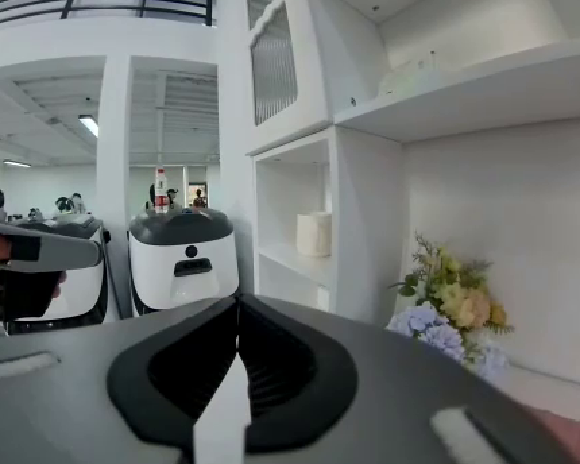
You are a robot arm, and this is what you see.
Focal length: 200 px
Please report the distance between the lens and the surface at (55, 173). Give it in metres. 2.809 metres
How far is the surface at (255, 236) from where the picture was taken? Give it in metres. 0.545 metres
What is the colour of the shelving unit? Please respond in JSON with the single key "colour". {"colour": "white"}
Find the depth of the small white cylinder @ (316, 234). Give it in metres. 0.443 metres
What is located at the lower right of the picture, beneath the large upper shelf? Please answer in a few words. A bunch of flowers
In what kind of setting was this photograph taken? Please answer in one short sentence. The photograph was taken indoors, in a room with white walls and white shelving.
